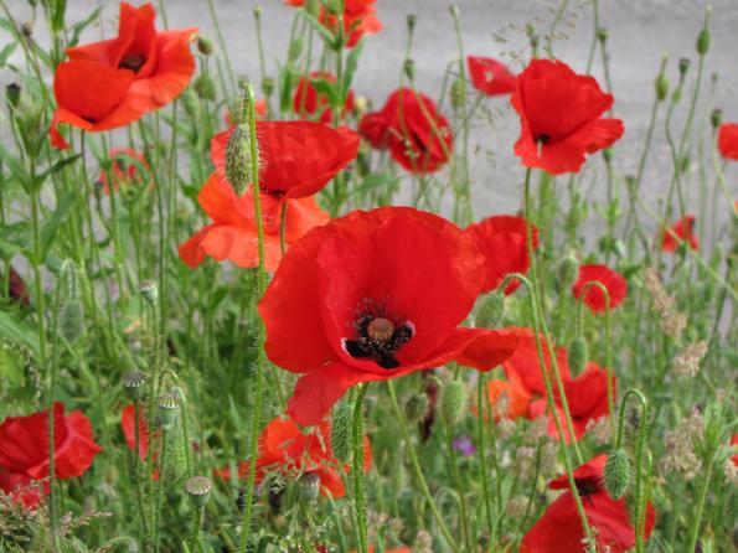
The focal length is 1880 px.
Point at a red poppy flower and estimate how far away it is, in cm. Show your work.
Position in the image: (376, 304)
Edges: (267, 341), (483, 269)
Apparent size = sqrt((483 - 267)^2 + (341 - 269)^2) = 228 px
Actual size: about 6.8 cm
Depth = focal length * actual size / apparent size = 1880 * 6.8 / 228 = 56.1 cm
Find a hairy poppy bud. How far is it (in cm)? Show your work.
Position in the image: (238, 160)
Edges: (237, 195), (240, 125)
Apparent size = sqrt((240 - 237)^2 + (195 - 125)^2) = 70 px
Actual size: about 2.1 cm
Depth = focal length * actual size / apparent size = 1880 * 2.1 / 70 = 56.4 cm
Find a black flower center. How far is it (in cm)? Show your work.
Position in the image: (377, 335)
Edges: (356, 316), (398, 362)
Apparent size = sqrt((398 - 356)^2 + (362 - 316)^2) = 62 px
Actual size: about 1.9 cm
Depth = focal length * actual size / apparent size = 1880 * 1.9 / 62 = 57.6 cm
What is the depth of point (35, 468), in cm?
72.9
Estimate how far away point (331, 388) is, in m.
0.542
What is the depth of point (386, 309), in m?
0.584
